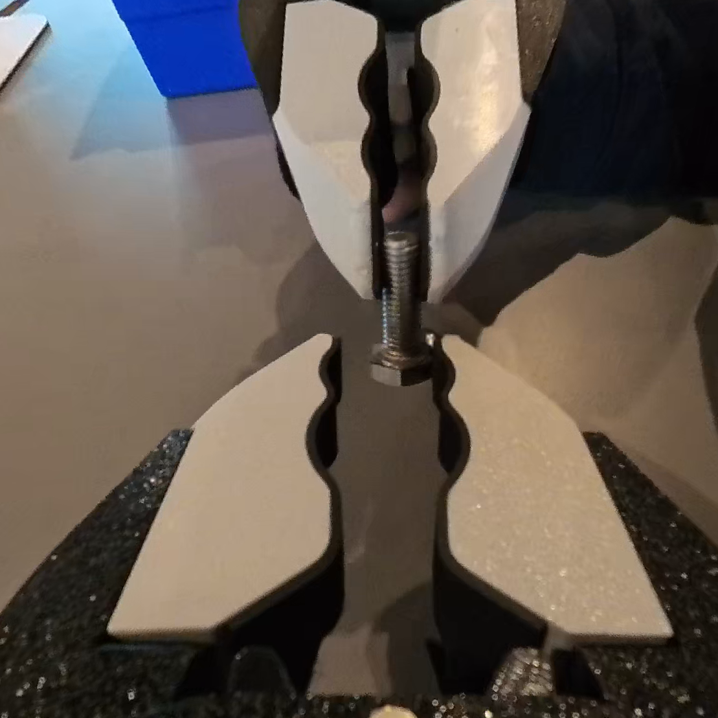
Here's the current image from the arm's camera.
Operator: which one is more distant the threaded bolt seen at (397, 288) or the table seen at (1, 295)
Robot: The table
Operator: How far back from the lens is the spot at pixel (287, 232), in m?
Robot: Around 0.279 m
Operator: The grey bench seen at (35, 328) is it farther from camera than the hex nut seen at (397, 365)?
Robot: Yes
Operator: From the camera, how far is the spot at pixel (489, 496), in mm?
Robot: Around 80 mm
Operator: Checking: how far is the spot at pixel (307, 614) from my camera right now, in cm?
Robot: Around 7.0 cm
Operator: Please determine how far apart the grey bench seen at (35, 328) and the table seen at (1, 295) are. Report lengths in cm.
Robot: Around 3.7 cm
